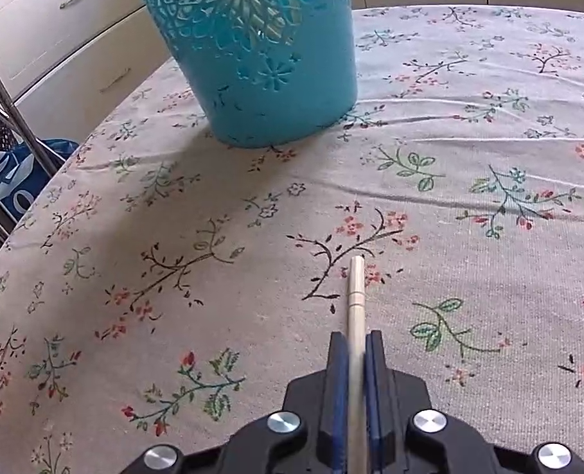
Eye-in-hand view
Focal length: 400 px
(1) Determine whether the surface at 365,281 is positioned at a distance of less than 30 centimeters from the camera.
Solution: yes
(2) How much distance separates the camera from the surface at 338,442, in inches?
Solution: About 2.8 inches.
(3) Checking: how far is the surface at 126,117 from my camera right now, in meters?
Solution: 0.337 meters or so.
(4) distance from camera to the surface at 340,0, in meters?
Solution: 0.187 meters.
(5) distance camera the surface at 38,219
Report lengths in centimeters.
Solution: Its depth is about 26.8 centimeters.
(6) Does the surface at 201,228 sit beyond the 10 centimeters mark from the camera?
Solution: yes
